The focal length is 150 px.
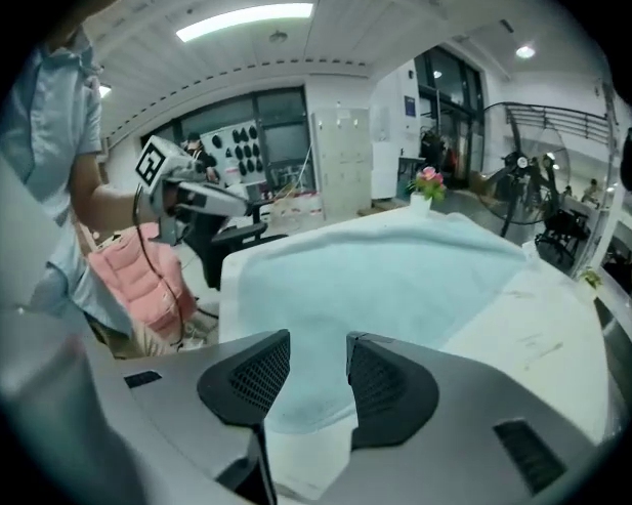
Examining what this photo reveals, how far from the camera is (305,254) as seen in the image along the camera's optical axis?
1.047ft

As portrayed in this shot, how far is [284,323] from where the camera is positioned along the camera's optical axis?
18.3 cm

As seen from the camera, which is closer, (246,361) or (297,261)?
(246,361)

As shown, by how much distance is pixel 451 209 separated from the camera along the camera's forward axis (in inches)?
76.99

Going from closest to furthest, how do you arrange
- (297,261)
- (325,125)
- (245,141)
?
(297,261), (325,125), (245,141)

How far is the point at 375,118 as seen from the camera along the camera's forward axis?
2.104 meters

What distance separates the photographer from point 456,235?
328 mm

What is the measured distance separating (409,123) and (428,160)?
0.913 metres

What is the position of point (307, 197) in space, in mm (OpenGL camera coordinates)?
(-143, 958, -2598)

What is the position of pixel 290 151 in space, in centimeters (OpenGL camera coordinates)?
(-50.6, 199.4, -272.4)

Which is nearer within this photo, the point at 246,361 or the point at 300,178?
the point at 246,361

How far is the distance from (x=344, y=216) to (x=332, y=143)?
1.251 metres

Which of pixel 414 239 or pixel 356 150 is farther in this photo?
pixel 356 150

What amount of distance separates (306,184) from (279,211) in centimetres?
88.1

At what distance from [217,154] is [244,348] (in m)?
3.663

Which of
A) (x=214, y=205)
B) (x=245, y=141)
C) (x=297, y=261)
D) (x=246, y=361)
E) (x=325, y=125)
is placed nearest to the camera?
(x=246, y=361)

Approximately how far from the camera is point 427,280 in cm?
21.4

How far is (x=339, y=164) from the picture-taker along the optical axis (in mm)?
2344

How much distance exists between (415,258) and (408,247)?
0.043 m

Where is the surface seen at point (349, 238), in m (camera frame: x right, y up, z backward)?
(0.081, 0.034, -0.364)

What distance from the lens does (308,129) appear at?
255.9cm

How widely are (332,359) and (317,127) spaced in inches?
108.64

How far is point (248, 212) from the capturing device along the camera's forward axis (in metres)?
0.216
